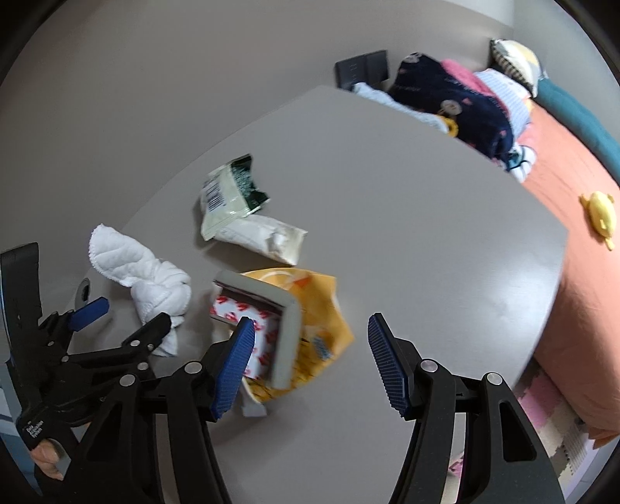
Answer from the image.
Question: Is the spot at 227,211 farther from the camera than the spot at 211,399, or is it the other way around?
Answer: The spot at 227,211

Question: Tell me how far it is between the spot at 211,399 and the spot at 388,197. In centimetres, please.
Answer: 23.9 cm

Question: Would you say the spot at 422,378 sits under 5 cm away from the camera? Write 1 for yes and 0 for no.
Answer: 0

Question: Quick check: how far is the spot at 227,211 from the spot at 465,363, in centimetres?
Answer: 26.9 cm

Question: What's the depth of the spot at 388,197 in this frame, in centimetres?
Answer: 23.9 cm

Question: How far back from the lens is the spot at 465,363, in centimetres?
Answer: 15.7 cm

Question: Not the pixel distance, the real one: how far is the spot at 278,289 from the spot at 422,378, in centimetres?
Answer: 9.5 cm

